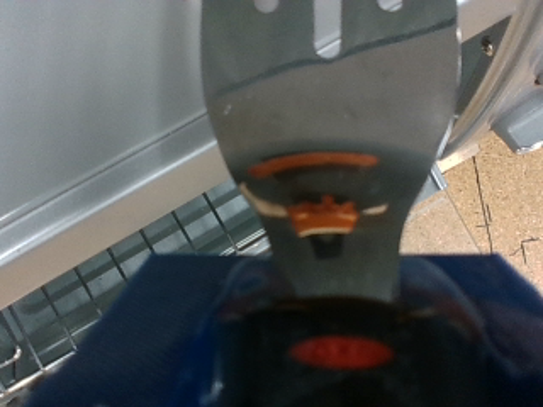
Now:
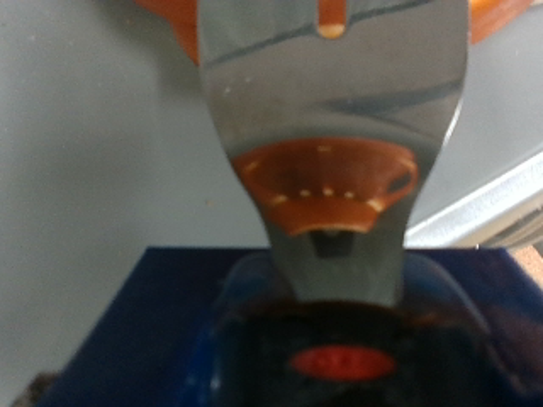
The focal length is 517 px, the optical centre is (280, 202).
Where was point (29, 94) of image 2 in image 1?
out of view
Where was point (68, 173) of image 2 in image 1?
out of view
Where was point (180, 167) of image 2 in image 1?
out of view
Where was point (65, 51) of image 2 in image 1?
out of view
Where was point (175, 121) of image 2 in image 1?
out of view
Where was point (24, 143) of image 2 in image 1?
out of view
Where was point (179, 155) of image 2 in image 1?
out of view
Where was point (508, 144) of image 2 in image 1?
out of view
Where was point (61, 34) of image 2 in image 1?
out of view
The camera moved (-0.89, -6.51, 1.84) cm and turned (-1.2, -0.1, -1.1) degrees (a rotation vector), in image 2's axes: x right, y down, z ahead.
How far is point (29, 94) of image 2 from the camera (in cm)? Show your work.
Match in image 1: out of view, so can't triangulate
Depth by eye ≈ 13.7 cm
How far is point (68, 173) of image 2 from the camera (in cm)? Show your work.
Match in image 1: out of view, so can't triangulate
Depth by eye ≈ 13.5 cm
